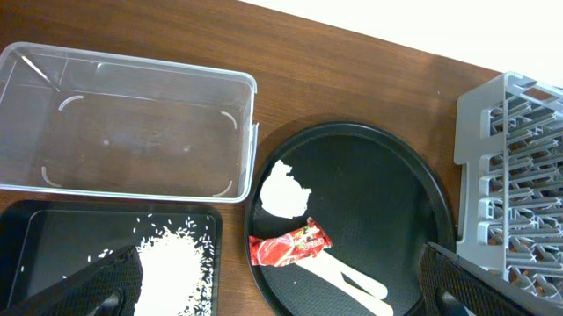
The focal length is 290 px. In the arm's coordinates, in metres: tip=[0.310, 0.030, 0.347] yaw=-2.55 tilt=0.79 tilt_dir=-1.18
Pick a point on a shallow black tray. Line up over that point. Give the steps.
Shallow black tray: pixel (55, 233)
Spot straight below the gripper: (236, 251)
Offset right in the picture ≈ -0.248 m
Offset up in the picture ≈ 0.022 m
Picture right, in the arm's axes = (cos(yaw), sin(yaw)) = (cos(-2.55), sin(-2.55)) = (-0.830, -0.558)
Picture up, in the arm's axes = (-sin(yaw), cos(yaw)) = (0.558, -0.830)
Move = offset right × picture right + offset up × picture up = -0.248 × (-0.830, -0.558) + 0.022 × (0.558, -0.830) = (0.218, 0.120) m
Goal = tip + move = (0.310, 0.030) + (0.218, 0.120) = (0.528, 0.150) m
Distance to move = √(0.218² + 0.120²) = 0.249 m
Lined up before the move (within 0.02 m)? 0.249 ≥ 0.02, so no
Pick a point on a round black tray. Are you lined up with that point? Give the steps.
Round black tray: pixel (378, 206)
Spot straight below the gripper: (236, 251)
Offset right in the picture ≈ 0.242 m
Offset up in the picture ≈ 0.077 m
Picture right, in the arm's axes = (cos(yaw), sin(yaw)) = (cos(-2.55), sin(-2.55)) = (-0.830, -0.558)
Picture up, in the arm's axes = (-sin(yaw), cos(yaw)) = (0.558, -0.830)
Move = offset right × picture right + offset up × picture up = 0.242 × (-0.830, -0.558) + 0.077 × (0.558, -0.830) = (-0.158, -0.199) m
Goal = tip + move = (0.310, 0.030) + (-0.158, -0.199) = (0.152, -0.169) m
Distance to move = √((-0.158)² + (-0.199)²) = 0.254 m
Lined up (within 0.02 m)? 0.254 ≥ 0.02, so no
